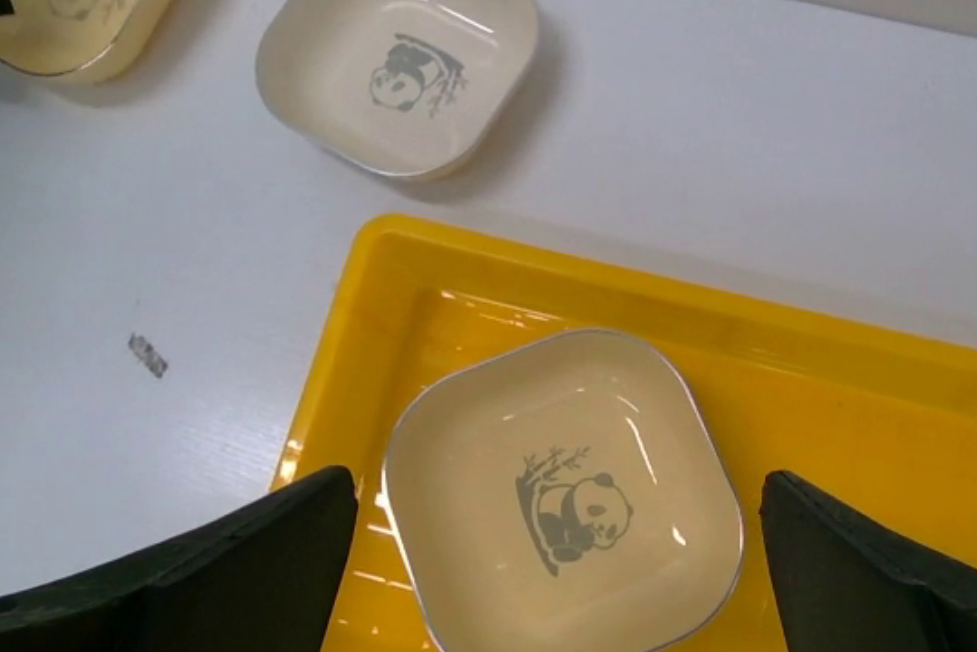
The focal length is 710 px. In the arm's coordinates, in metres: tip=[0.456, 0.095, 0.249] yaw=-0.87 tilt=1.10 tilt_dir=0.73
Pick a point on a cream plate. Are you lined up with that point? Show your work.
Cream plate: at (563, 508)
Spot straight below the gripper: (592, 528)
Gap right in the picture: about -0.013 m
Gap up in the picture: about 0.010 m
Picture right, in the arm's axes = (cos(yaw), sin(yaw)) = (cos(-0.87), sin(-0.87)) = (0.645, -0.764)
Picture up, in the arm's axes = (-sin(yaw), cos(yaw)) = (0.764, 0.645)
Move = gap right * picture right + gap up * picture up = -0.013 * (0.645, -0.764) + 0.010 * (0.764, 0.645) = (-0.001, 0.016) m
New position = tip + move = (0.456, 0.095) + (-0.001, 0.016) = (0.455, 0.111) m
Distance to move = sqrt((-0.001)^2 + 0.016^2) = 0.016 m
Lined up (within 0.02 m)? 0.016 < 0.02, so yes
